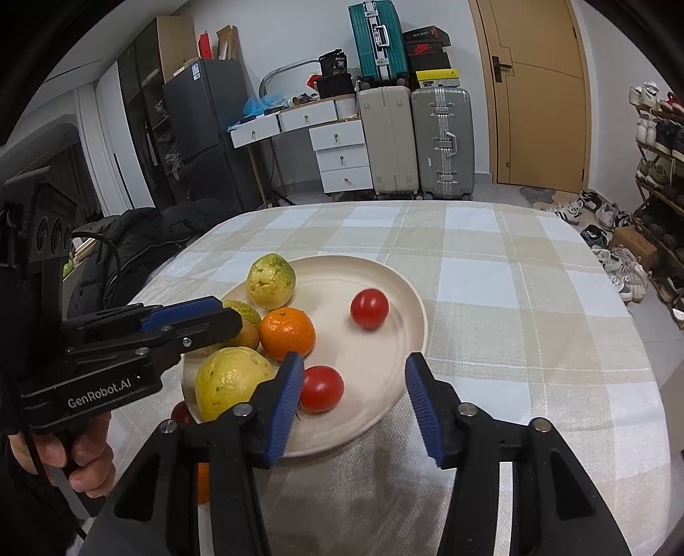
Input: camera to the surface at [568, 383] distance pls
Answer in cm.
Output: 14.2 cm
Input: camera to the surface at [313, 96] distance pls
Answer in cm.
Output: 178.8 cm
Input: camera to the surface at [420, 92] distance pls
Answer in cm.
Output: 131.9 cm
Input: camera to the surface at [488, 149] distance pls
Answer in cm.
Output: 213.3 cm
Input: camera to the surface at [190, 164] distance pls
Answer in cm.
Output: 217.3 cm
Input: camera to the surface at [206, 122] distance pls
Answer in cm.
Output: 180.4 cm
